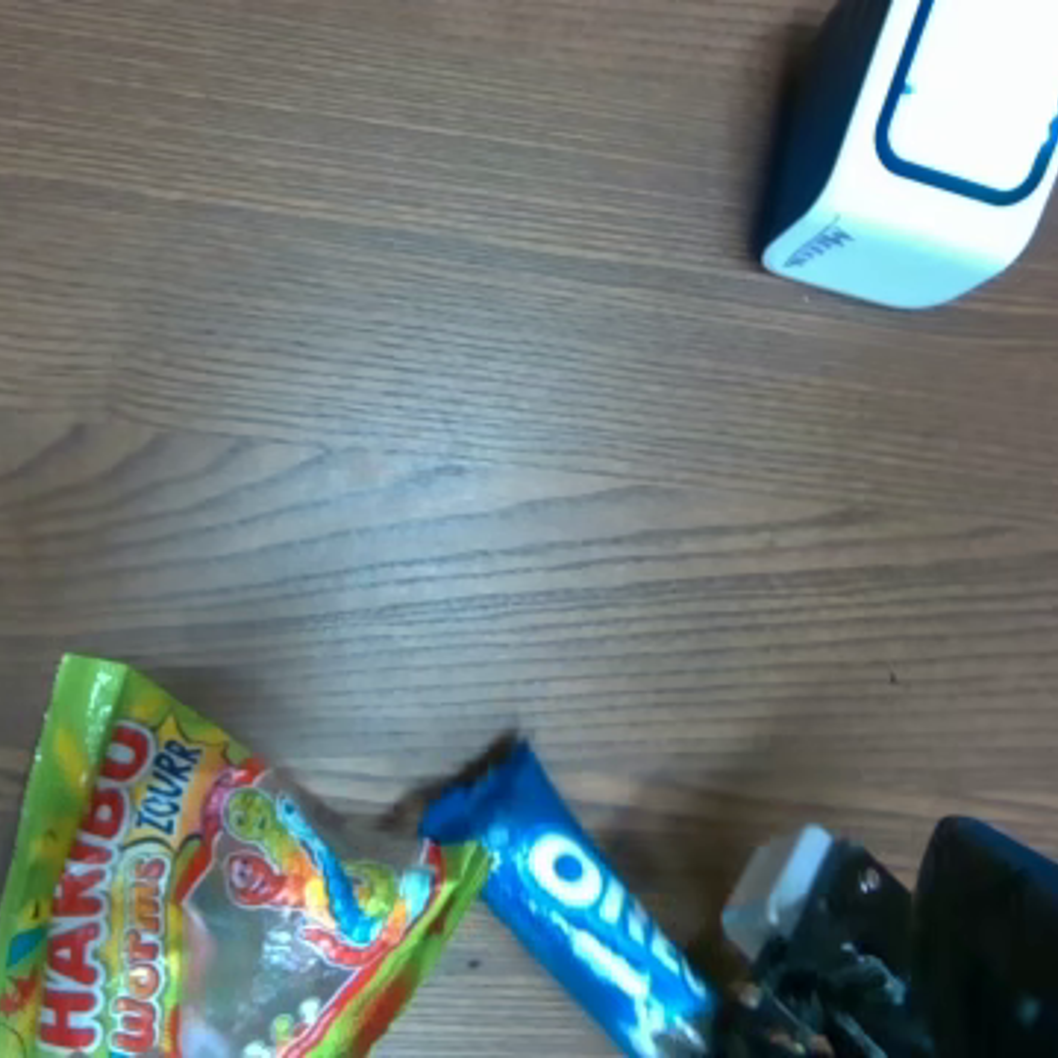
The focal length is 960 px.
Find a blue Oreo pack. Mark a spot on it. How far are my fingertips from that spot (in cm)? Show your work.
Where the fingertips would meet: at (389, 871), depth ≈ 9.5 cm
Blue Oreo pack: at (559, 897), depth ≈ 34.1 cm
Ahead = object depth - fingertip depth = 34.1 - 9.5 = 24.6 cm
Right of the fingertips ≈ 5.8 cm
Down from the fingertips ≈ 9.7 cm
Total distance = √(ahead² + right² + down²) = √(24.6² + 5.8² + 9.7²) = 27.1 cm
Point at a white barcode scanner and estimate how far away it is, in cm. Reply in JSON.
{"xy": [944, 83], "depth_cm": 34.4}
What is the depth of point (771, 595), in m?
0.407
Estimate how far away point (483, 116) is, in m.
0.389
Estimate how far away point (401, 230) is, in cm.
38.1
